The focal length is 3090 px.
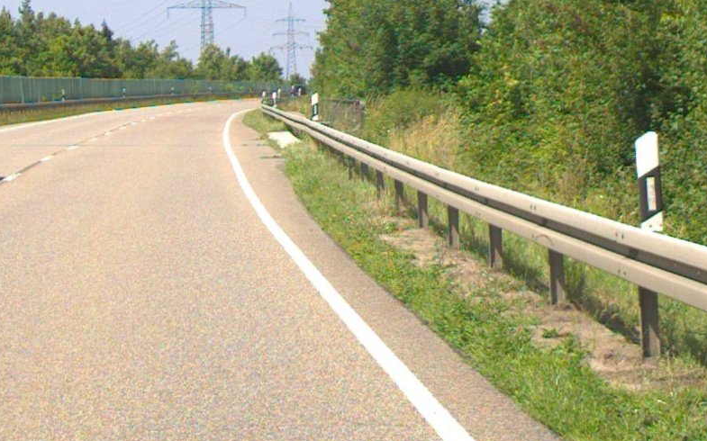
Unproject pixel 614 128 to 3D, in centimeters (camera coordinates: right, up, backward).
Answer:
(372, 131, -4435)

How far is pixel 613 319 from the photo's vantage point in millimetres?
20043

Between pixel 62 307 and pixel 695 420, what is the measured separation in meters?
7.13

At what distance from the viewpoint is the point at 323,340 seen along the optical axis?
17907 mm

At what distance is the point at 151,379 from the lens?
15.6 m

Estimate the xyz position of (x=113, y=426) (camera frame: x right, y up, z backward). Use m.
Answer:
(-1.05, -0.89, -13.51)

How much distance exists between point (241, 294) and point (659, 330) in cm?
360

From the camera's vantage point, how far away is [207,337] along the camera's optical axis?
18.2m

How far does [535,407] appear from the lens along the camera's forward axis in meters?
14.5

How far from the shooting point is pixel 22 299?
20882mm

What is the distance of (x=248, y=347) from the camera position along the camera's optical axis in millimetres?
17527

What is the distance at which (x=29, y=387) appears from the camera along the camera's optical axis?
15.1 m

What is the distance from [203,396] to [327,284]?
8155 millimetres

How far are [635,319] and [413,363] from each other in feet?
12.4

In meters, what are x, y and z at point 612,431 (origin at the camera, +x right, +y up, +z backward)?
(1.10, -0.89, -13.21)

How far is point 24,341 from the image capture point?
17561 millimetres

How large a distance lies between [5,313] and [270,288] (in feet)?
10.2

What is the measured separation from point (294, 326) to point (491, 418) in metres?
5.27
